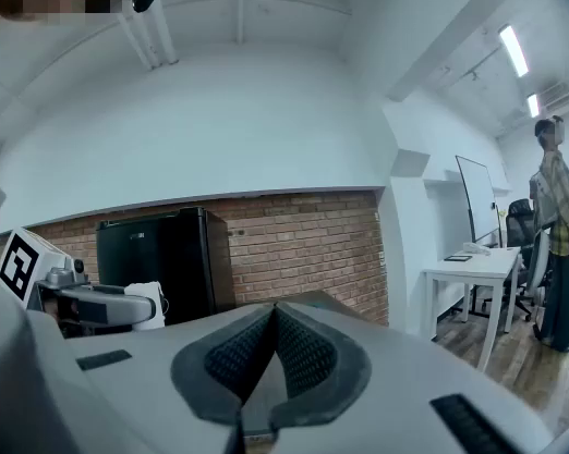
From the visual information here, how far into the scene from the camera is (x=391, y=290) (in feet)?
3.71

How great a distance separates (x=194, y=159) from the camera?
882mm

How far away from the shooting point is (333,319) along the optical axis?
0.260ft

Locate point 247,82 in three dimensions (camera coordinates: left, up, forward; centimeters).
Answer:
(27.9, 113.9, 101.4)

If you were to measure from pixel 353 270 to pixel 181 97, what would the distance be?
1.83 m

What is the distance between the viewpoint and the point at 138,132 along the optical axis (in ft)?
2.69

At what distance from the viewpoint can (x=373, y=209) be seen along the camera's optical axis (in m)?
1.23

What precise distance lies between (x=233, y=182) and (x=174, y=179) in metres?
0.36

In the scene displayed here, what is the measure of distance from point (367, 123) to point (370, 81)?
17.65 inches

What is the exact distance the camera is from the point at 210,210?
1.00m

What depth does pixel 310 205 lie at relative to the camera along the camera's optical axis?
1.13m

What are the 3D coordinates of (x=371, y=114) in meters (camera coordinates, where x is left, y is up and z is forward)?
(-0.705, 0.895, 1.080)

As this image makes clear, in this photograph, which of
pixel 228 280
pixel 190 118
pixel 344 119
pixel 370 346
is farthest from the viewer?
pixel 344 119

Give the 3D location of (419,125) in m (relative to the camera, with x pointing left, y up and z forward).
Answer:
(-1.215, 0.892, 1.092)

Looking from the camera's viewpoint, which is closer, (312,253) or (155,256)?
(155,256)

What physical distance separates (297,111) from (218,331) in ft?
4.40

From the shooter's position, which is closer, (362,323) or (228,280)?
(362,323)

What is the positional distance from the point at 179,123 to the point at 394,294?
2.00 metres

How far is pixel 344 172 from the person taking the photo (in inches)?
41.88

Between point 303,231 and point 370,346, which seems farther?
point 303,231

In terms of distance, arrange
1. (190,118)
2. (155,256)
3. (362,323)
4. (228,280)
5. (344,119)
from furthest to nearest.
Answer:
1. (344,119)
2. (190,118)
3. (228,280)
4. (155,256)
5. (362,323)

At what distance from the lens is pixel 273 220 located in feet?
3.52

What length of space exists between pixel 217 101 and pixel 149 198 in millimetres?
817
